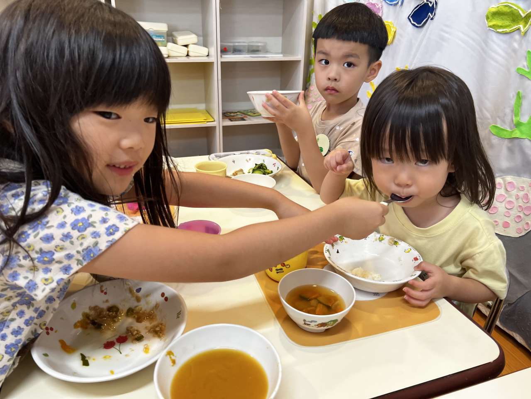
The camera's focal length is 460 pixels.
Going straight from pixel (512, 323) to the bowl with cartoon print at (112, 344) covers 109.6 centimeters.
In the real scene, pixel (100, 63) and the pink plastic bowl at (201, 226) are separated by 37.8 centimeters, point to point.
The image puts the yellow folder on shelf at a depth of 203.4 centimeters.
How much farther pixel (512, 323) is than the pink plastic bowl at (201, 226) from the camera: 42.6 centimeters.
